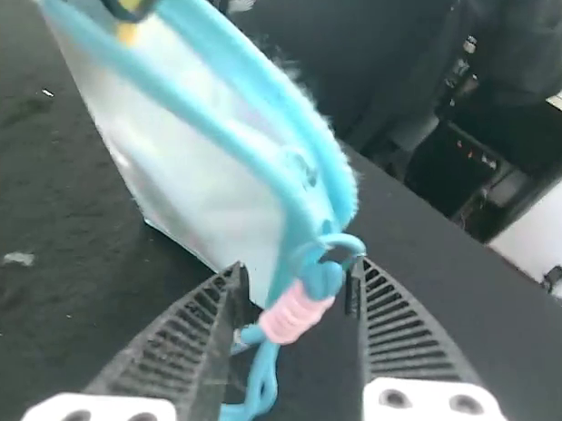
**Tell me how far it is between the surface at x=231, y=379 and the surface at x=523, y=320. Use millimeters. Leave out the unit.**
302

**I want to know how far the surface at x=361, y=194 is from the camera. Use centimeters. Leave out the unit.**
43.0

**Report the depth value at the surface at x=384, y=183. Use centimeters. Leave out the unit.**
46.2

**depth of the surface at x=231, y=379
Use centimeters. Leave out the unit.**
24.8

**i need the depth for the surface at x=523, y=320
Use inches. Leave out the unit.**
15.7

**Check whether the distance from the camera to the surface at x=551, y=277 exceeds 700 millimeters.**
yes

